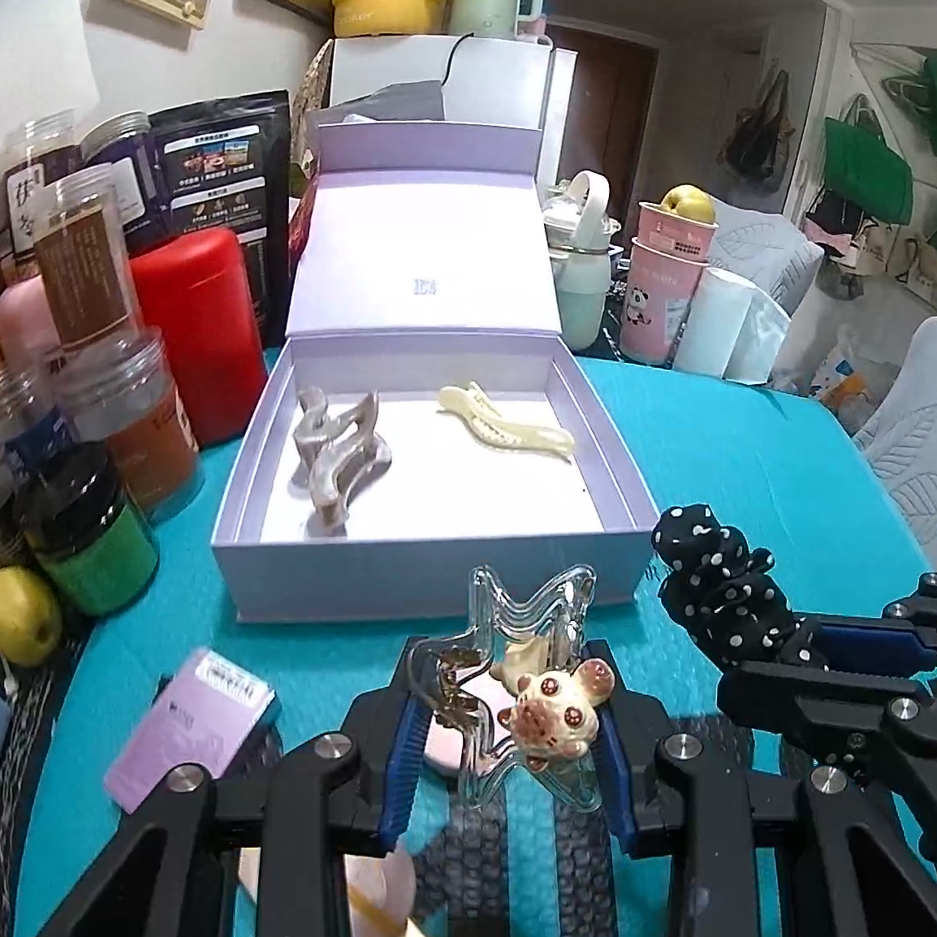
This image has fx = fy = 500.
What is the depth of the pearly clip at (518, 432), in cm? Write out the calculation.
Real span ≈ 11.0 cm
Edge pixels: (439, 391), (565, 457)
Apparent span = √((565 − 439)² + (457 − 391)²) = 142 px
Distance from the camera = focal length × real span ÷ apparent span = 500 × 11.0 ÷ 142 = 38.7 cm
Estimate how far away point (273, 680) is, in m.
0.217
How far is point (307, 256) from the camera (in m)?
0.363
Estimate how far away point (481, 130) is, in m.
0.382
